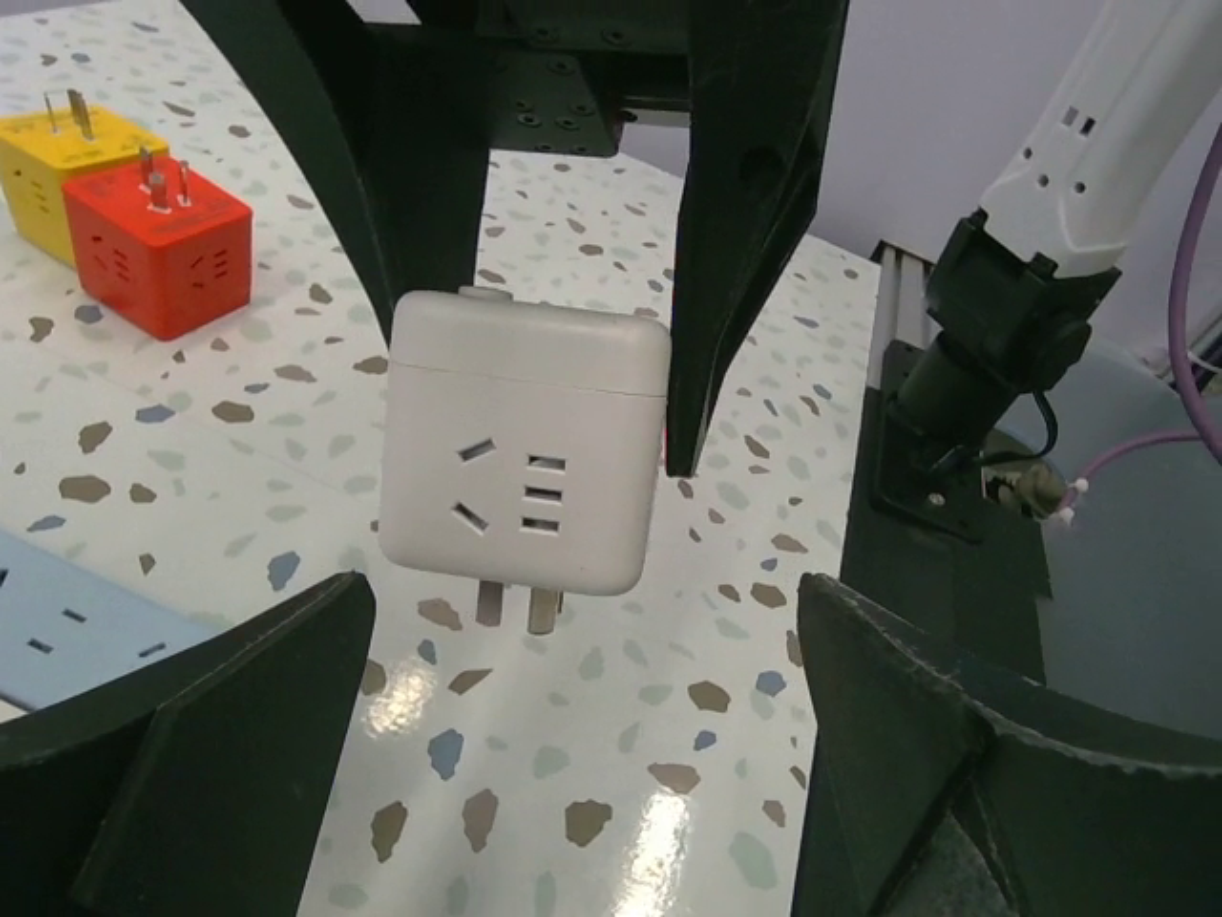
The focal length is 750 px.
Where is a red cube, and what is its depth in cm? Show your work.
Position in the image: (163, 251)
Edges: (77, 269), (251, 227)
Size in pixels = √((251 - 77)² + (269 - 227)²) = 179 px
True size ≈ 8.6 cm
Depth = focal length · true size / size in pixels = 750 · 8.6 / 179 = 36.0 cm
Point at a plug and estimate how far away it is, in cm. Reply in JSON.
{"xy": [520, 488], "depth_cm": 15.0}
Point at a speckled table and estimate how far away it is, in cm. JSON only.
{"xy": [251, 411], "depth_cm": 35.9}
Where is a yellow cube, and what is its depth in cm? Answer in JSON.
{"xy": [48, 163], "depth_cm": 35.1}
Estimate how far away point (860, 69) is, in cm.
65.0
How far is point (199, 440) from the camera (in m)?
0.338
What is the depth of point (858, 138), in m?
0.683
